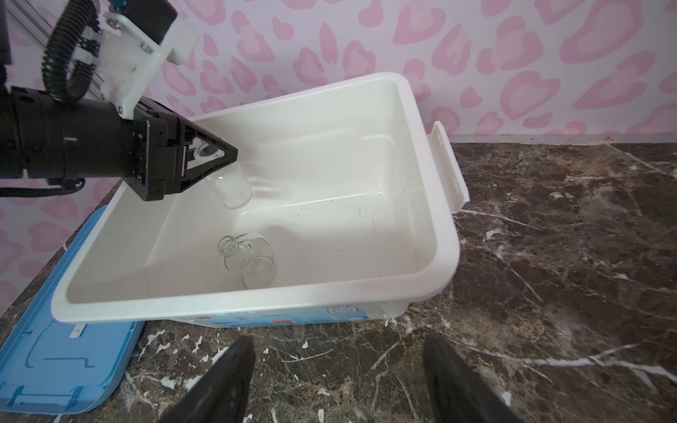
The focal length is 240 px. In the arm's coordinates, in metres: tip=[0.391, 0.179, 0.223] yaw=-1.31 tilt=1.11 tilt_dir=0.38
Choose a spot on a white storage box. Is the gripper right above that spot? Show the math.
White storage box: at (358, 185)
Going straight down, the gripper lands at: (378, 378)
Gap right in the image ≈ -0.003 m
Gap up in the image ≈ 0.243 m
Image right, in the arm's axes = (cos(yaw), sin(yaw)) = (cos(-1.31), sin(-1.31)) = (0.258, -0.966)
Image up, in the arm's axes = (-sin(yaw), cos(yaw)) = (0.966, 0.258)
Move = gap right * image right + gap up * image up = -0.003 * (0.258, -0.966) + 0.243 * (0.966, 0.258) = (0.234, 0.066) m
New position = tip + move = (0.391, 0.179) + (0.234, 0.066) = (0.625, 0.245) m
Distance to move = sqrt(0.234^2 + 0.066^2) = 0.243 m
Lined up (within 0.02 m)? 0.243 >= 0.02, so no
